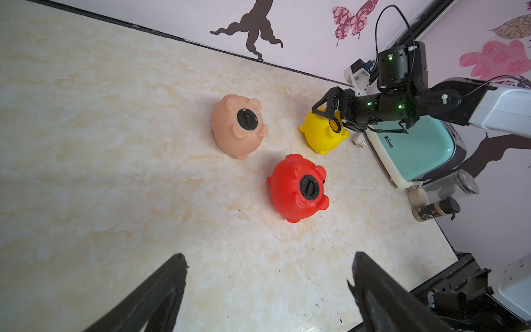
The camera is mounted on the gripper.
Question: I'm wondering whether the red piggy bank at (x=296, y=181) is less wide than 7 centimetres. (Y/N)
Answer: N.

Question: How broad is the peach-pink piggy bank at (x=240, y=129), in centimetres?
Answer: ~11.5 centimetres.

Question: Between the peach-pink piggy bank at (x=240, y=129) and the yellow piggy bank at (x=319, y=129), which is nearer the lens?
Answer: The peach-pink piggy bank.

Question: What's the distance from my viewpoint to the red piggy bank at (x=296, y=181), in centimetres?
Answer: ~32.7 centimetres.

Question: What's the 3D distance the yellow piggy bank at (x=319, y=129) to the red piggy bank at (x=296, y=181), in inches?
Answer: ~7.7 inches.

